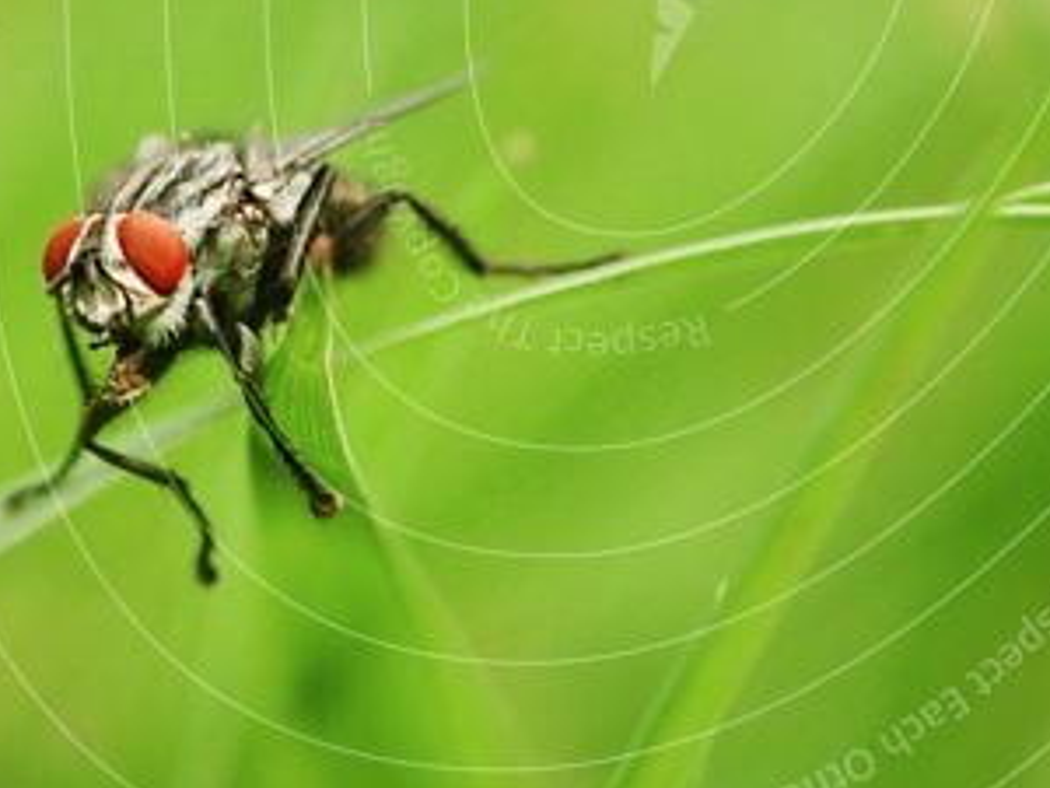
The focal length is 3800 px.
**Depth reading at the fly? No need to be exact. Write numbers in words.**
eight centimetres

